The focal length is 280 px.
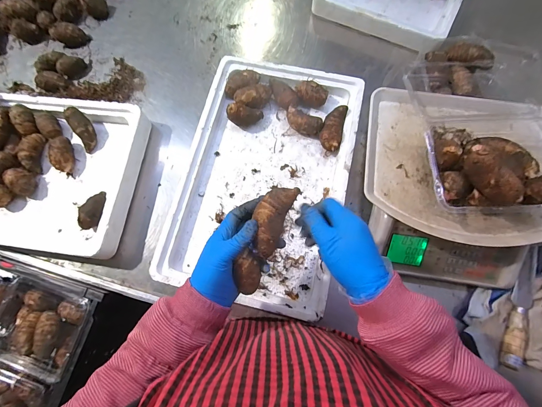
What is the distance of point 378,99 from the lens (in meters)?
0.464

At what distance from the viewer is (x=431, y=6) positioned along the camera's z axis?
667mm

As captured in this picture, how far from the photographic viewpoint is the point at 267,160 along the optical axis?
0.557 meters

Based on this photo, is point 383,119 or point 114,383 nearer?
point 114,383

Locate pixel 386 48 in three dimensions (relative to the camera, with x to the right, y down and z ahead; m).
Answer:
(0.269, -0.362, 0.663)

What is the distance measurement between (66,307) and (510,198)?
71.4 cm

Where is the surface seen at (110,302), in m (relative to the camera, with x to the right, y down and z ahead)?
(-0.286, 0.176, 0.493)

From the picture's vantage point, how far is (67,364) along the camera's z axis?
1.500 feet

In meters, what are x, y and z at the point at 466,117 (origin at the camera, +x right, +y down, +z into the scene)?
(0.315, -0.139, 0.460)

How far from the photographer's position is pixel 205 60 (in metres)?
0.643

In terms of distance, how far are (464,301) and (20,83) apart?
102.4cm

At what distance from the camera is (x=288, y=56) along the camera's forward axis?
2.117 feet

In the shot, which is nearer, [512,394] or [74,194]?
[512,394]

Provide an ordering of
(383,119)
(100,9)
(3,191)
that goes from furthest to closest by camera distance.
1. (100,9)
2. (3,191)
3. (383,119)

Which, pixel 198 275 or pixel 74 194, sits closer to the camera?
pixel 198 275

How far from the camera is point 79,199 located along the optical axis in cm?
53.6

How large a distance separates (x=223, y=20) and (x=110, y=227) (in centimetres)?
55.0

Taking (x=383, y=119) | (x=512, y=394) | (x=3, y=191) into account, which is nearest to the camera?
(x=512, y=394)

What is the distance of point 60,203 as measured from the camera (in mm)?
538

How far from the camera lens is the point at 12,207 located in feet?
1.777

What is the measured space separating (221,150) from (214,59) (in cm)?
24.4

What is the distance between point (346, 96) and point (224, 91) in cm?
25.2

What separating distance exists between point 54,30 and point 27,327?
0.647 meters
